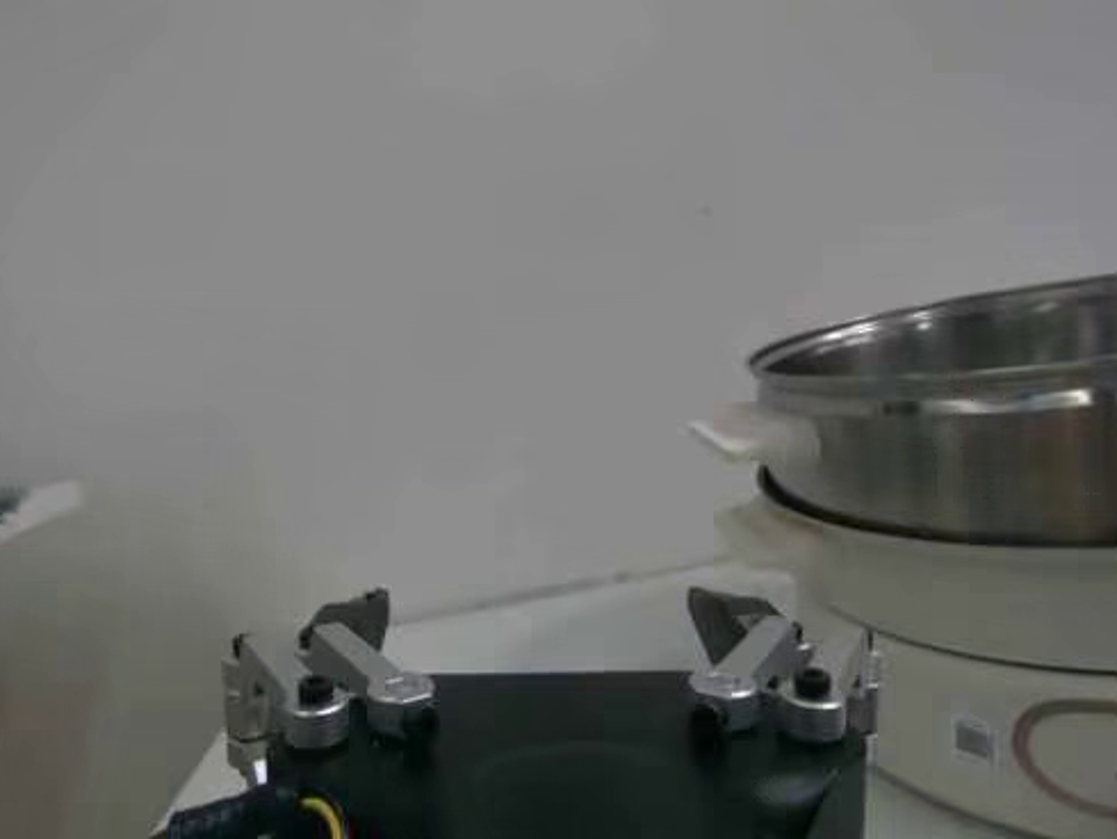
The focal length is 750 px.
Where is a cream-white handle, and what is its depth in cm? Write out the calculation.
Pixel: (755, 436)
Edges: (694, 433), (814, 433)
Apparent size = 814 − 694 = 120 px
True size ≈ 6.4 cm
Distance = focal length × true size / apparent size = 750 × 6.4 / 120 = 40.0 cm
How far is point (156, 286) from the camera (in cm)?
69.6
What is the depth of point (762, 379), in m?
0.406
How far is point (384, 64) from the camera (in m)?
0.657
